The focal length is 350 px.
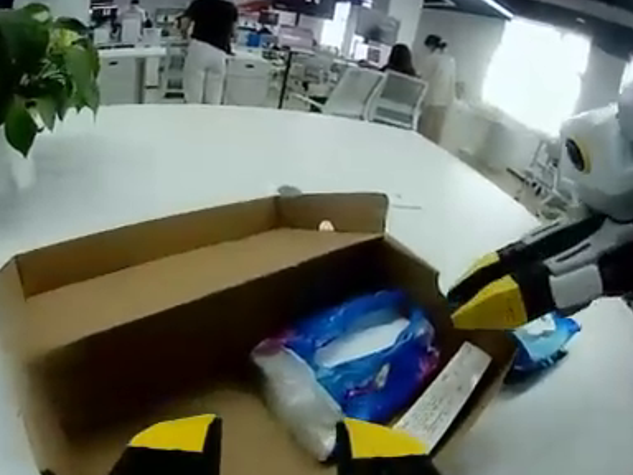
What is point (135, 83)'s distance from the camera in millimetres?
2431

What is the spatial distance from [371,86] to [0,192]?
2.32 m

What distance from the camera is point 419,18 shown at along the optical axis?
472.4 centimetres

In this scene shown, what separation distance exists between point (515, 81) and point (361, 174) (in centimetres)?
445.1

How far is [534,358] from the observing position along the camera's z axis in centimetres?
28.5

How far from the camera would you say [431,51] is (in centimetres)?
289.7

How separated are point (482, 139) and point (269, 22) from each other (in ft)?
12.75

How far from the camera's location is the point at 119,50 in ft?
8.16

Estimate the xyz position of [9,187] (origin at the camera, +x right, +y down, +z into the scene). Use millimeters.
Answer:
(-449, -85, 360)

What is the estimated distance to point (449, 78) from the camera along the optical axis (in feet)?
9.63

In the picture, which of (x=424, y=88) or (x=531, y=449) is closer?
(x=531, y=449)

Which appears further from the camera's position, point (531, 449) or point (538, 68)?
point (538, 68)

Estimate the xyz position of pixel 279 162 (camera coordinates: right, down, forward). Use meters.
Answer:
(-0.068, -0.141, 0.638)

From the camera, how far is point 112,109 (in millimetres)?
775

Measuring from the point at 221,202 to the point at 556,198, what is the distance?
2.36 m

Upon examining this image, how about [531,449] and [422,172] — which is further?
[422,172]

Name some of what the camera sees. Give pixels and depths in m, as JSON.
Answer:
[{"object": "soft pack", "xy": [353, 362], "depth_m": 0.214}]

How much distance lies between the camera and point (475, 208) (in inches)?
27.15
